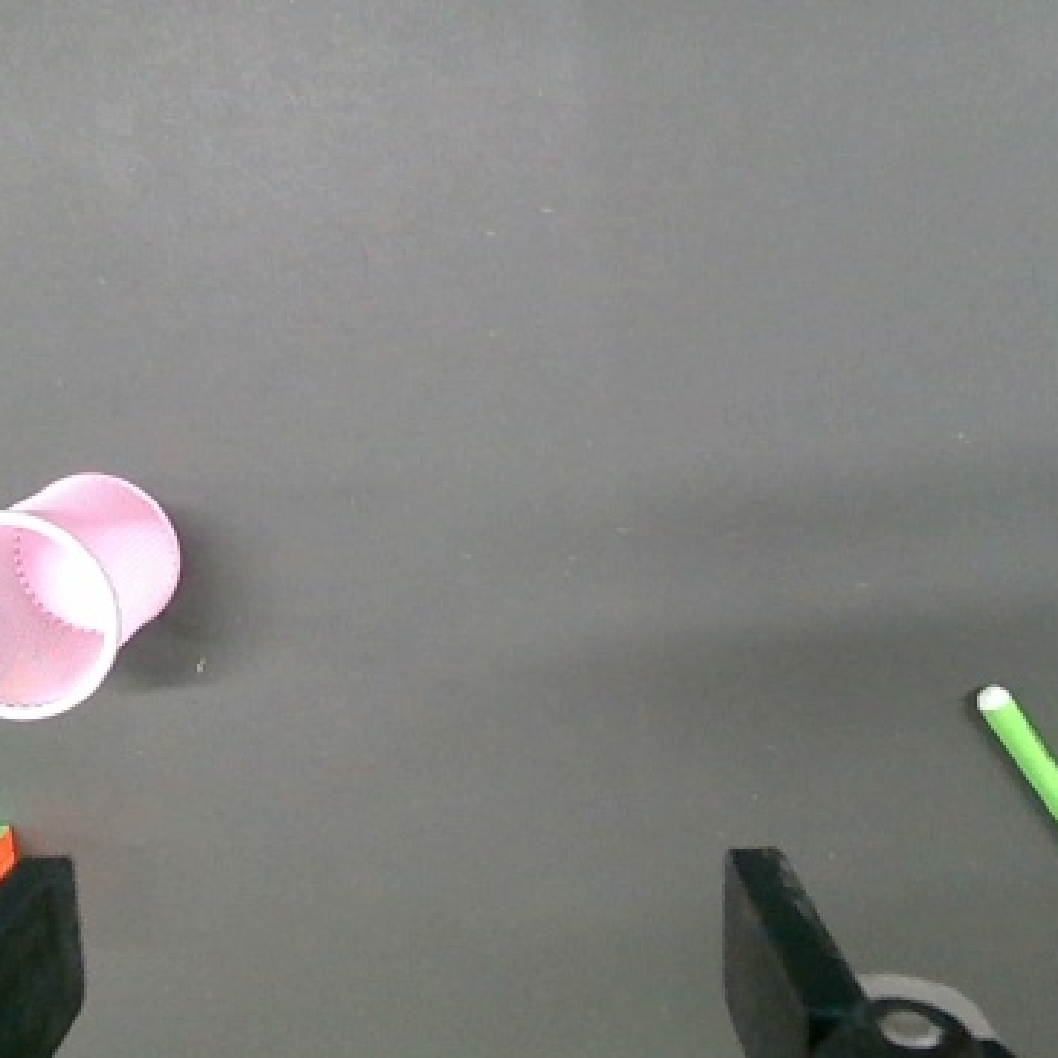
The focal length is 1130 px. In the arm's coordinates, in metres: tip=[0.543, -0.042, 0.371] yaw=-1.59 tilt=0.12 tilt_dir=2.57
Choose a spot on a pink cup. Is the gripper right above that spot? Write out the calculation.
Pink cup: pixel (39, 604)
Going straight down, the gripper lands at: (505, 481)
Offset right in the image ~ -0.221 m
Offset up in the image ~ -0.053 m
Image right, in the arm's axes = (cos(yaw), sin(yaw)) = (cos(-1.59), sin(-1.59)) = (-0.019, -1.000)
Image up, in the arm's axes = (-sin(yaw), cos(yaw)) = (1.000, -0.019)
Move = offset right * image right + offset up * image up = -0.221 * (-0.019, -1.000) + (-0.053) * (1.000, -0.019) = (-0.049, 0.222) m
Goal = tip + move = (0.543, -0.042) + (-0.049, 0.222) = (0.494, 0.180) m
Length of the move = sqrt((-0.049)**2 + 0.222**2) = 0.227 m
Lined up (within 0.02 m)? 0.227 >= 0.02, so no
